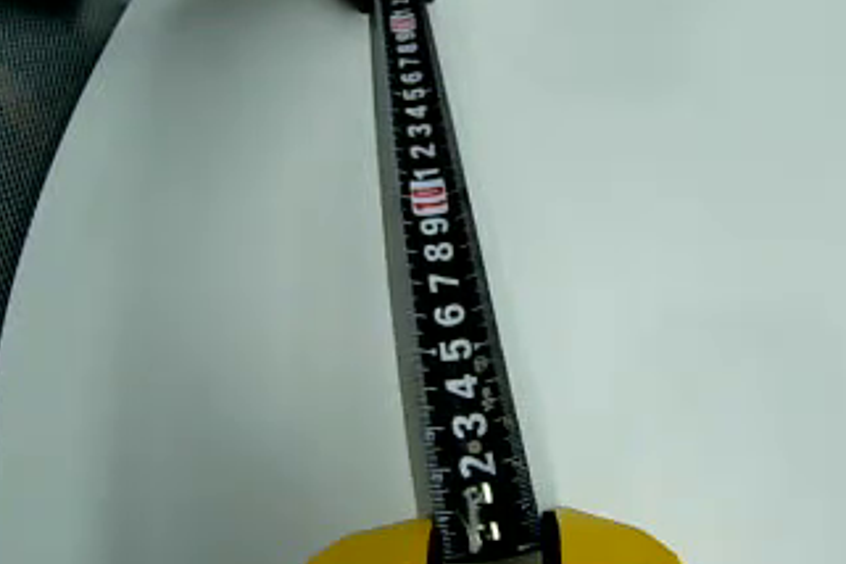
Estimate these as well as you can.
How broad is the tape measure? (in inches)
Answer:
A grasp on the tape measure requires a jaw opening of about 1.1 in.
